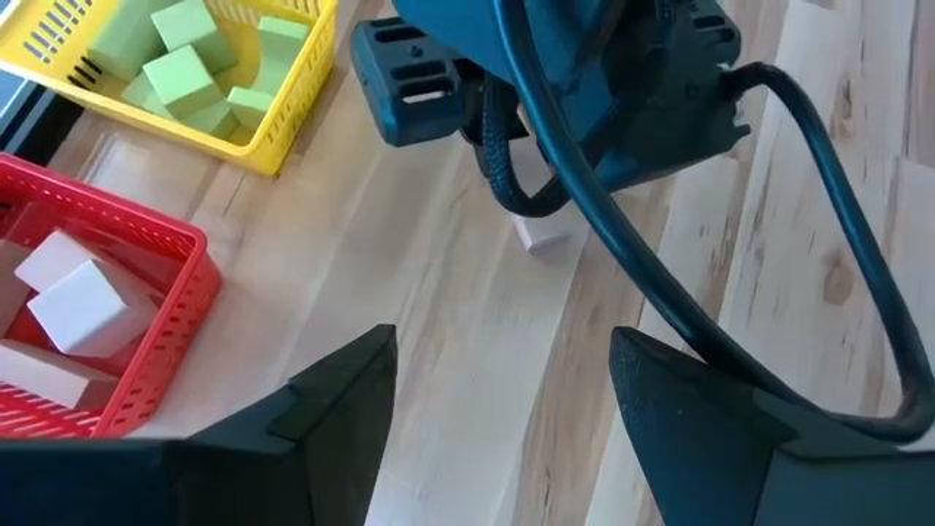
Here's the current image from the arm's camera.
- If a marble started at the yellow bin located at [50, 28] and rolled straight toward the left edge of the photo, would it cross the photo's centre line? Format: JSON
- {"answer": "no"}
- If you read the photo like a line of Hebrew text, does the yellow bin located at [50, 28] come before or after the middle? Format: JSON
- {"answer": "after"}
